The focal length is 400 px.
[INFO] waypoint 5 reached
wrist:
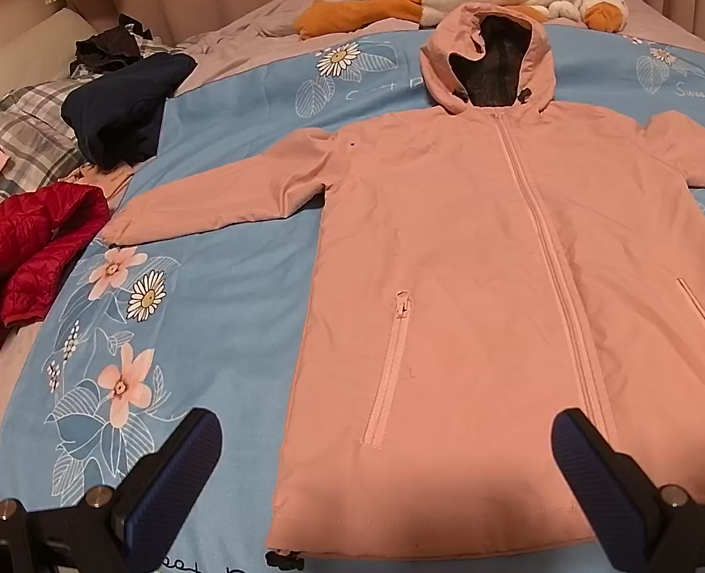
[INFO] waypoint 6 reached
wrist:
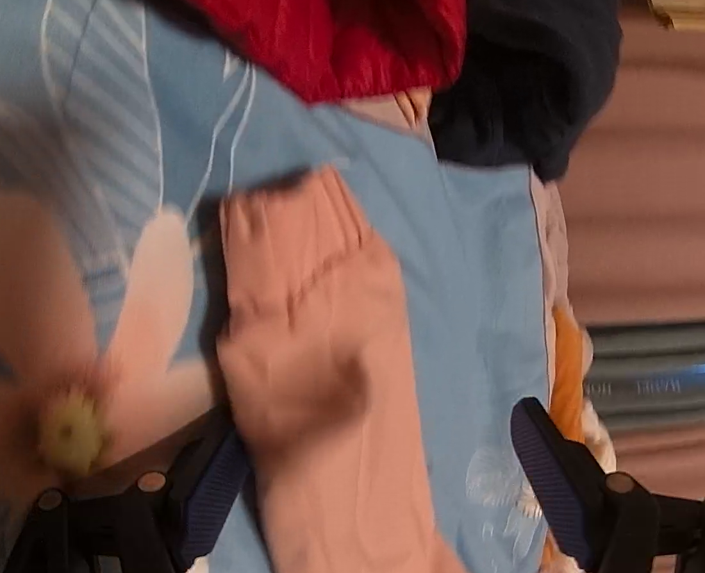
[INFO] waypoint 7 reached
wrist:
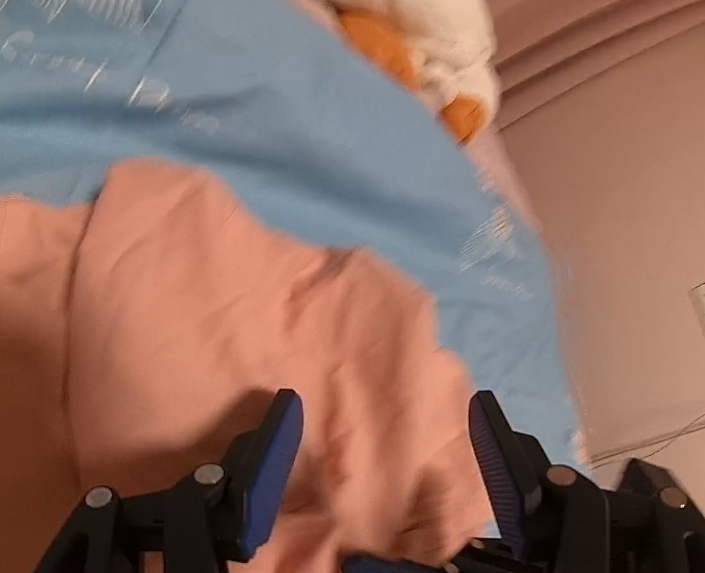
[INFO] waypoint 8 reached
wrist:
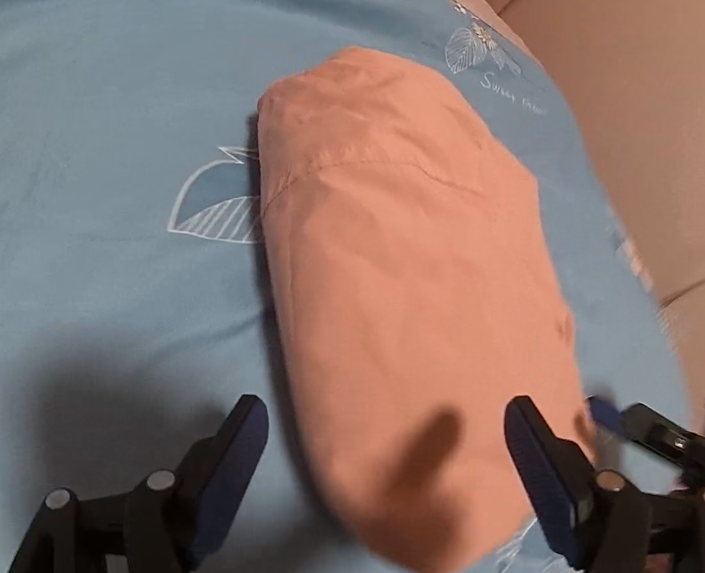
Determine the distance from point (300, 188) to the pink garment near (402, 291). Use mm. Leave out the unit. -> 63
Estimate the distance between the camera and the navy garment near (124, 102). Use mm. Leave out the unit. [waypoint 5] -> 601
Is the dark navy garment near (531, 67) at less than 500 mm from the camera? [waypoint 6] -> Yes.
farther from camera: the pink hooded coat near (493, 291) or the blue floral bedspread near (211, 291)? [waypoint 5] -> blue floral bedspread
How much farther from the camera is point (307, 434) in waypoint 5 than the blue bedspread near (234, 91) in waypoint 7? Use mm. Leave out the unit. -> 68
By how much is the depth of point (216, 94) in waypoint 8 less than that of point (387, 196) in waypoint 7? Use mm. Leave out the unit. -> 48
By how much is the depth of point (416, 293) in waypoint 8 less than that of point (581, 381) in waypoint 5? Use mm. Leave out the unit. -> 79
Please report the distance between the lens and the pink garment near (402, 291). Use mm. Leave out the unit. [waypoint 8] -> 155
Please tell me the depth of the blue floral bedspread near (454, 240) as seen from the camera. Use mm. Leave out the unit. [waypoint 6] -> 293
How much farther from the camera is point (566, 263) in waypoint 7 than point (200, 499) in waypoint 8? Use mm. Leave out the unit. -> 1089
